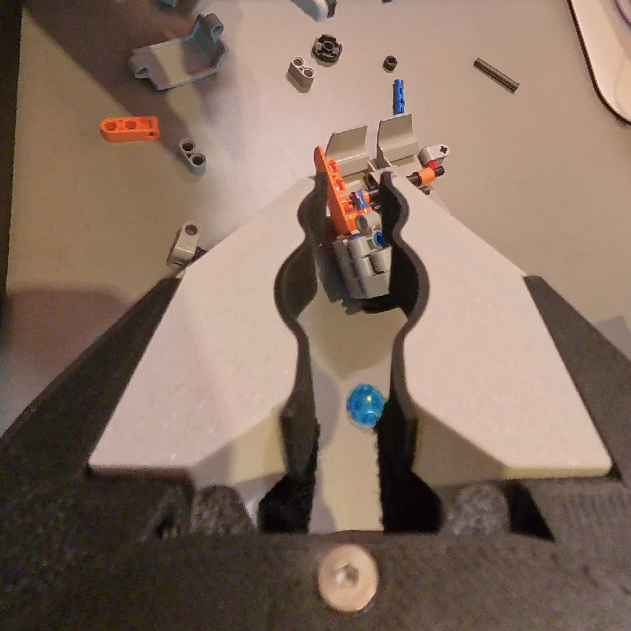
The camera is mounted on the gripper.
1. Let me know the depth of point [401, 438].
~22.1 centimetres.
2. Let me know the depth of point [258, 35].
~25.3 centimetres.
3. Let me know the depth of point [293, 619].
~5.3 centimetres.
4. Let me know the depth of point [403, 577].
~5.5 centimetres.
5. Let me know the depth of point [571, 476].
~6.5 centimetres.
